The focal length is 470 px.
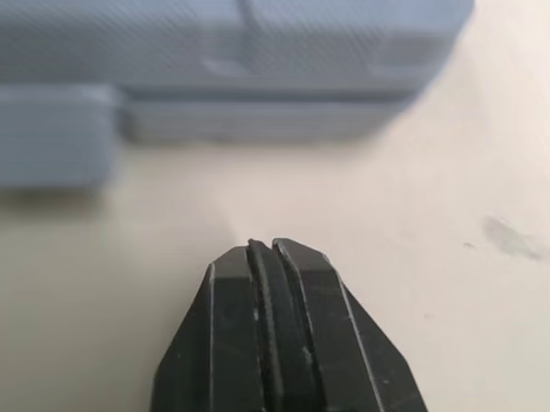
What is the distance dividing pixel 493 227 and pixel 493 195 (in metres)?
0.01

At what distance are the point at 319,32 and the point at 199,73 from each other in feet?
0.08

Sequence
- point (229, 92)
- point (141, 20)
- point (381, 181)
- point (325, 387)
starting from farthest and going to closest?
point (381, 181), point (229, 92), point (141, 20), point (325, 387)

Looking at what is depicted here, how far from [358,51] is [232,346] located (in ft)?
0.21

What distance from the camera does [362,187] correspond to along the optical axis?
13.3cm

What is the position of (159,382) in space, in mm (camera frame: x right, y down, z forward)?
(-15, 23, 59)

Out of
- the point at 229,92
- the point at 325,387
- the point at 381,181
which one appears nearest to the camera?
the point at 325,387

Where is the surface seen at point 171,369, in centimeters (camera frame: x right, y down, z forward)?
(-1.4, 2.2, 6.0)

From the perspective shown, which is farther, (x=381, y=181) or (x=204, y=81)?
(x=381, y=181)

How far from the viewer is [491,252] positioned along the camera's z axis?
0.455 feet

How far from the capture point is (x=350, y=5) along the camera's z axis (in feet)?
0.29

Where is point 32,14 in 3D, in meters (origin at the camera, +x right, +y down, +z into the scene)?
(-0.039, -0.031, 0.072)

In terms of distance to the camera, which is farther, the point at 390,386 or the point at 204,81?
the point at 204,81

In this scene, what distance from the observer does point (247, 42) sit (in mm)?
86

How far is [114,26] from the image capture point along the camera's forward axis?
7.7cm

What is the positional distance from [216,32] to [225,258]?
0.131 ft

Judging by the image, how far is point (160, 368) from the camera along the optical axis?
61 millimetres

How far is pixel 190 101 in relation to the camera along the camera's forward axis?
3.88 inches

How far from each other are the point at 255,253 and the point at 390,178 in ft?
0.23

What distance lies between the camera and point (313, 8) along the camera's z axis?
87 millimetres

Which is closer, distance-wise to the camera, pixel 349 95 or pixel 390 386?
pixel 390 386

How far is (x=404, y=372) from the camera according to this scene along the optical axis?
6.3 centimetres

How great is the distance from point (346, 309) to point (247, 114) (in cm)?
5.6
